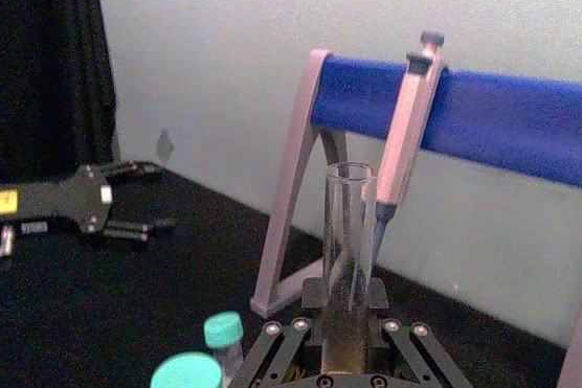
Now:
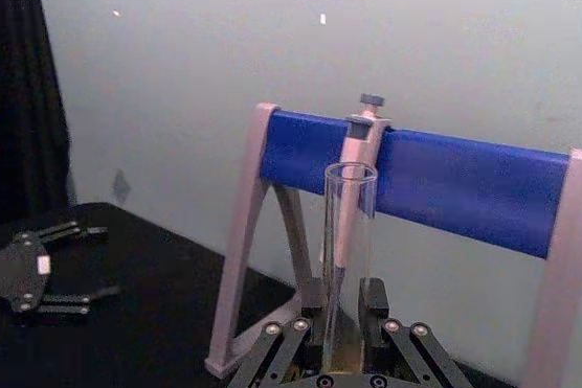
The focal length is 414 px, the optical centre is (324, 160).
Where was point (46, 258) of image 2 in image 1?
[108, 189]
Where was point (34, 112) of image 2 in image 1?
[84, 72]
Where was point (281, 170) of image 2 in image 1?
[332, 115]
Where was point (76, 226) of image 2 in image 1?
[133, 164]
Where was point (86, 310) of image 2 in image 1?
[145, 237]
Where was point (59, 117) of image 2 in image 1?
[107, 78]
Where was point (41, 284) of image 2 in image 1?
[105, 211]
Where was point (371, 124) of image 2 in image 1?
[430, 62]
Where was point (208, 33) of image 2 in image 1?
out of view
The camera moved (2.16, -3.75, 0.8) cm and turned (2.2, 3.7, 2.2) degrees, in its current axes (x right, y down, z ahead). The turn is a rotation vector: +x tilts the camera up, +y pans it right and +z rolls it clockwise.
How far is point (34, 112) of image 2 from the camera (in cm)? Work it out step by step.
In image 1: (84, 72)
Lens distortion: small
Corrected for the turn = (84, 72) rotated by (-2.2, -3.7, -2.2) degrees = (46, 95)
Parallax in y = 95 - 112 = -17 px
Pixels from centre = 95 - 160 = -65 px
Depth = (focal length · move down - pixels from centre · move ahead) / parallax = (414 · (-3.75) - (-65) · 0.8) / (-17) = (-1552.5 - (-52)) / (-17) = -1500.5 / (-17) = 88.3 cm
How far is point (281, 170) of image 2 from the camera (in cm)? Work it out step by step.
In image 1: (332, 115)
Lens distortion: small
Corrected for the turn = (332, 115) rotated by (-2.2, -3.7, -2.2) degrees = (304, 131)
Parallax in y = 131 - 170 = -39 px
Pixels from centre = 131 - 160 = -29 px
Depth = (focal length · move down - pixels from centre · move ahead) / parallax = (414 · (-3.75) - (-29) · 0.8) / (-39) = (-1552.5 - (-23.2)) / (-39) = -1529.3 / (-39) = 39.2 cm
